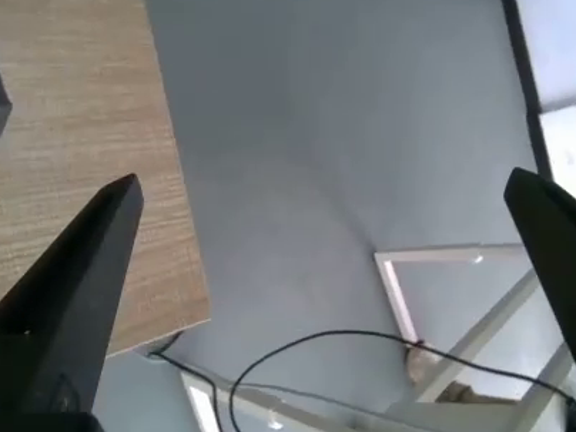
Which object, pixel x=224, y=191 or pixel x=340, y=265, has more distance to the camera?
=> Pixel x=340, y=265.
What distance is pixel x=281, y=158 from the camera at? Roughly is fine.
=> 1.3 m.
What depth does the camera see pixel x=218, y=90 at? Roughly is fine.
=> 1.2 m.
So is pixel x=340, y=43 further from the camera than 0.8 m, would you say? Return a boolean.
=> True
